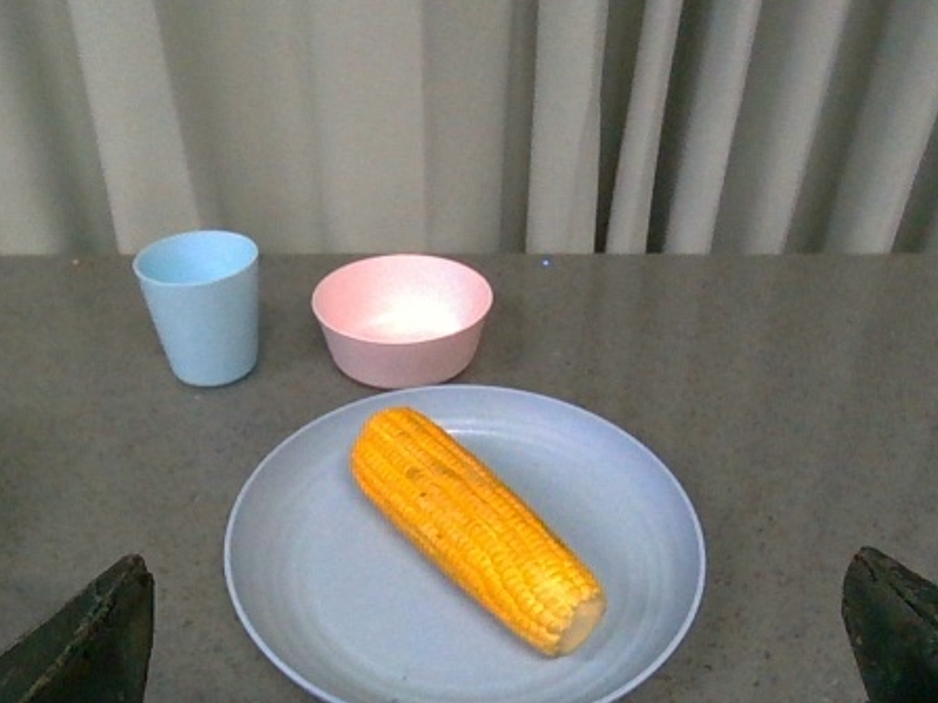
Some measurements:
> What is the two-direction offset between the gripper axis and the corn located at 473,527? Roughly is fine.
1 cm to the right and 17 cm down
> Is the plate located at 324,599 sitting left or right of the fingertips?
left
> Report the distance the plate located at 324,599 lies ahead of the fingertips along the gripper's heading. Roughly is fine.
21 cm
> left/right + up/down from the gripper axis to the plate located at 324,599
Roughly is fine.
6 cm to the left and 21 cm down
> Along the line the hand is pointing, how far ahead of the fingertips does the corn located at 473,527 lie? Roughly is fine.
21 cm
